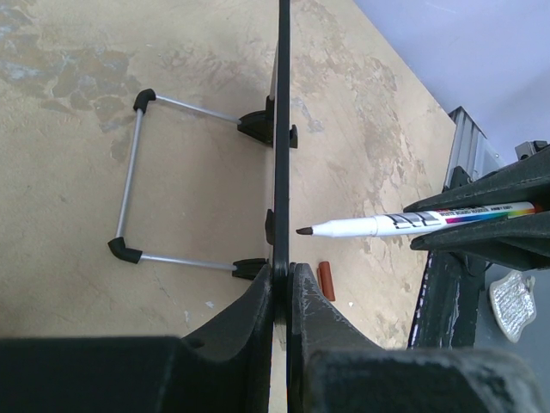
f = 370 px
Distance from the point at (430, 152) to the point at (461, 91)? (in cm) 22.1 cm.
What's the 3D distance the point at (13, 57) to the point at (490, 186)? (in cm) 34.8 cm.
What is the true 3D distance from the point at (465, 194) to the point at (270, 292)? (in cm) 11.1 cm.
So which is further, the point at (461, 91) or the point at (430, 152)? The point at (461, 91).
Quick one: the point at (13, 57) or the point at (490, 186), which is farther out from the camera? The point at (13, 57).
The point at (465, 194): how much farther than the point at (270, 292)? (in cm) 5.5 cm.
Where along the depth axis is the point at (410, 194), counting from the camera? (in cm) 55.1 cm.
